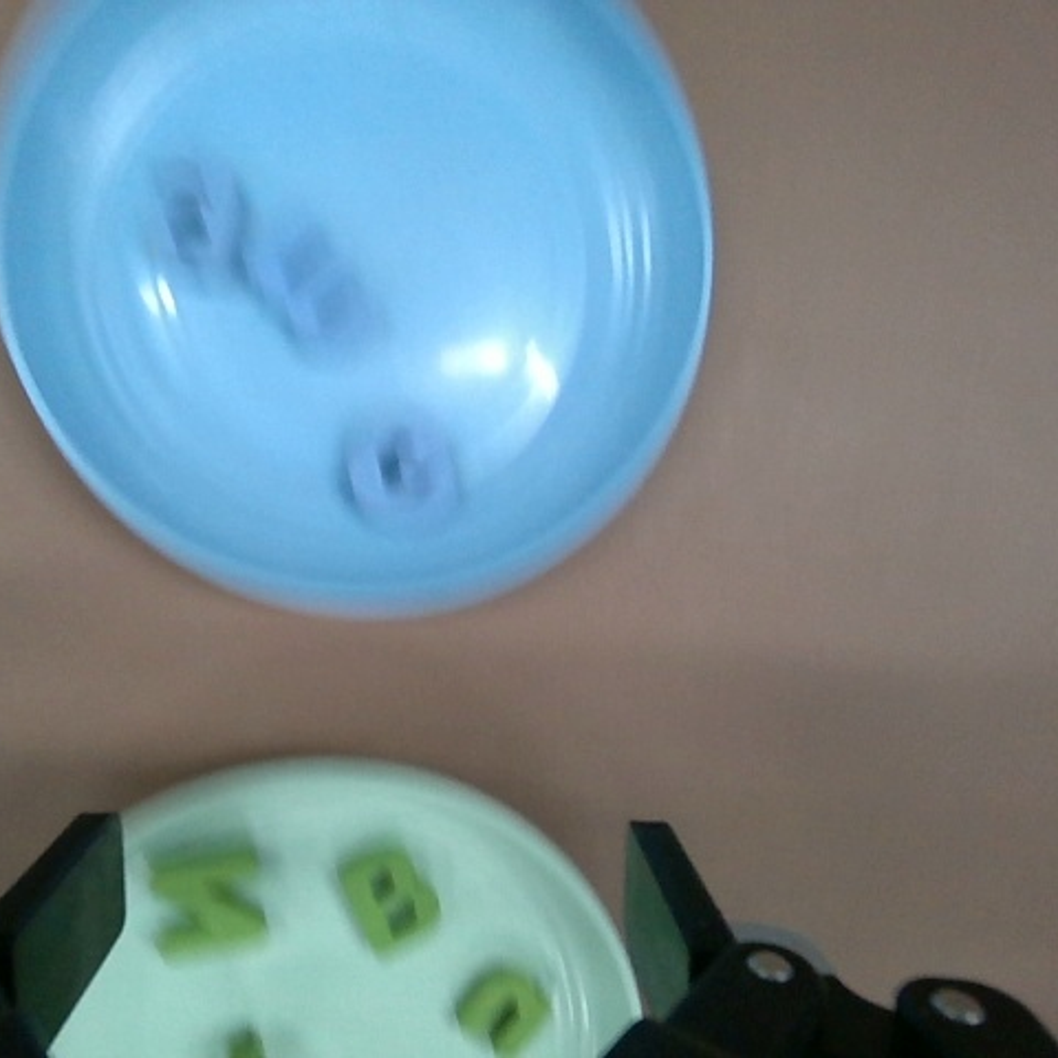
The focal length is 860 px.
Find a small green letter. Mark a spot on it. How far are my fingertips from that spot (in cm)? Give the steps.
Where the fingertips would meet: at (376, 861), depth ≈ 16.4 cm
Small green letter: at (199, 882), depth ≈ 23.6 cm
Ahead = object depth − fingertip depth = 23.6 − 16.4 = 7.2 cm
Right of the fingertips ≈ -5.4 cm
Down from the fingertips ≈ 3.3 cm
Total distance = √(ahead² + right² + down²) = √(7.2² + (-5.4)² + 3.3²) = 9.6 cm
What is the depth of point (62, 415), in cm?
21.6
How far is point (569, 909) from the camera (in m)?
0.25
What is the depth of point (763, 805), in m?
0.27
